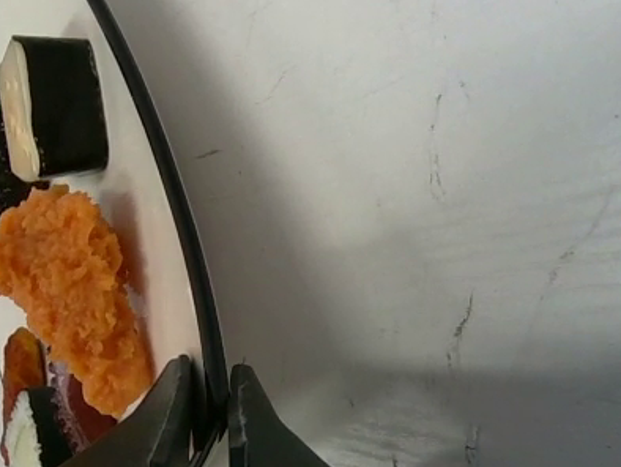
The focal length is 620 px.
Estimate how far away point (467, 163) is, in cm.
12.6
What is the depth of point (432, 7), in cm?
12.8
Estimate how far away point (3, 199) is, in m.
0.243
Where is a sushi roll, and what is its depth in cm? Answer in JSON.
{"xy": [49, 87], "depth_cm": 18.6}
